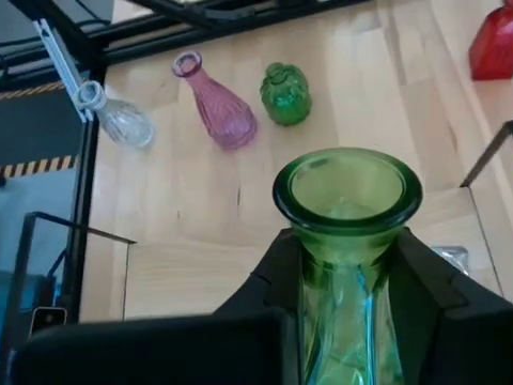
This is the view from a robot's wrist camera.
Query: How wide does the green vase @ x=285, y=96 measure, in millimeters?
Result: about 64 mm
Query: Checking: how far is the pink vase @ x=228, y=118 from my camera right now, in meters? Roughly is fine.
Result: about 0.45 m
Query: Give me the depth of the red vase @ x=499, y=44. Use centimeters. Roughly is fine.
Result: about 41 cm
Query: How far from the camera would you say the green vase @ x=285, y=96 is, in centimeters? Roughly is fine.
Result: about 45 cm
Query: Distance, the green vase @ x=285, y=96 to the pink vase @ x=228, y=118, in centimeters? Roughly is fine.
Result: about 8 cm
